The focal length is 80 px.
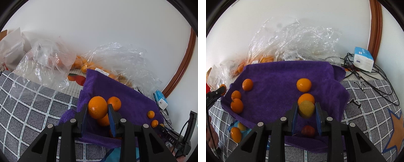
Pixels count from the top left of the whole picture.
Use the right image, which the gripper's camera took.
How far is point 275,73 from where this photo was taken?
241 mm

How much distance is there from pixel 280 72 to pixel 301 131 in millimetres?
191

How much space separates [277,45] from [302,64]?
0.571 feet

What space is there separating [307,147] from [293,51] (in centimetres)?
27.1

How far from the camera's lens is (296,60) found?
0.23 m

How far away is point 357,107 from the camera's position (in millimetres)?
137

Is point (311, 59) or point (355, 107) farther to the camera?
point (311, 59)

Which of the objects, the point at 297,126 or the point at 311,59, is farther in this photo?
the point at 311,59

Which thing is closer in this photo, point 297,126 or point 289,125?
point 289,125

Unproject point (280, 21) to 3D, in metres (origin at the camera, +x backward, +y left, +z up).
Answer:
(-0.247, 0.119, 0.290)

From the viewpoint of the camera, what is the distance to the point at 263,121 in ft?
0.43

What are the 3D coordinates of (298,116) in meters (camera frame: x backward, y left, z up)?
(-0.141, 0.016, -0.062)

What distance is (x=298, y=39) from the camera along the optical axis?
0.854ft

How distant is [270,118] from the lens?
13.9 centimetres

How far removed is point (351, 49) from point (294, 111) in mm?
432

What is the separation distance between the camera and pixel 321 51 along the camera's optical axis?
287 millimetres

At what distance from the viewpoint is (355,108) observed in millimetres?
137
